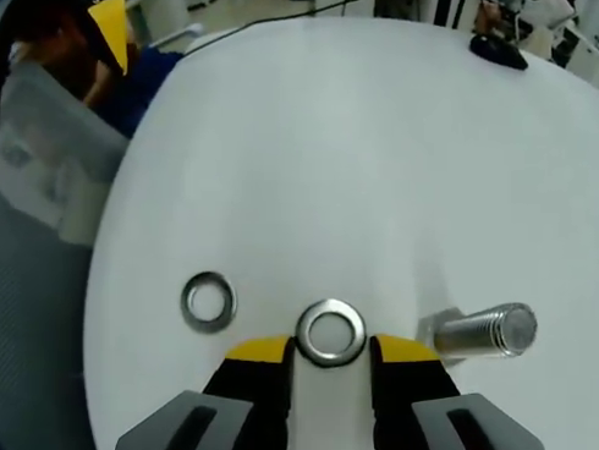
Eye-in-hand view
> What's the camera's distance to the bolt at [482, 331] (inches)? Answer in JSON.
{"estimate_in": 2.6}
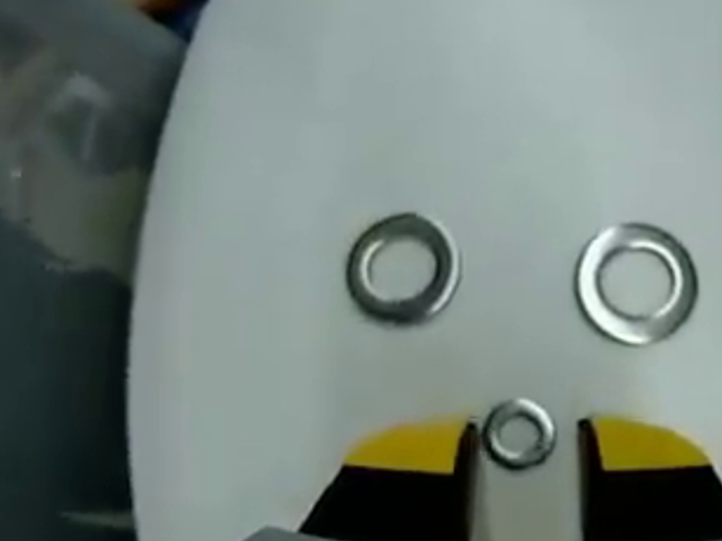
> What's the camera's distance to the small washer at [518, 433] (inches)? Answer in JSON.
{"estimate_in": 4.8}
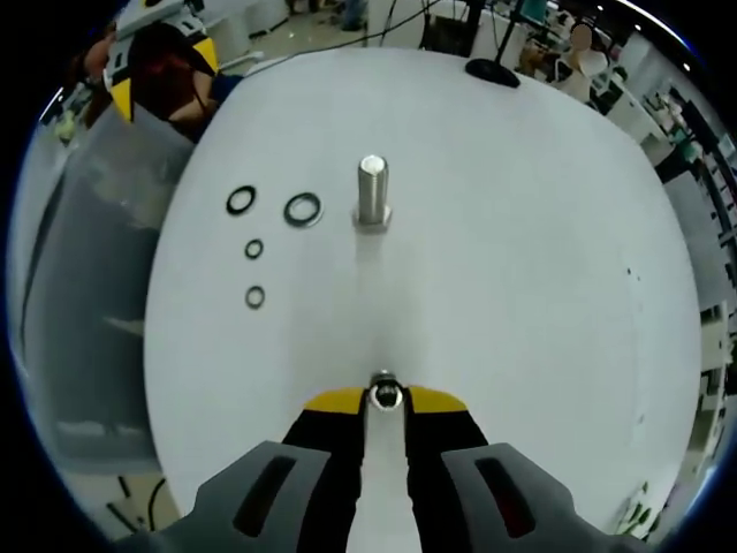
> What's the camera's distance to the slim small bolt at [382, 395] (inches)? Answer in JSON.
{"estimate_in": 4.8}
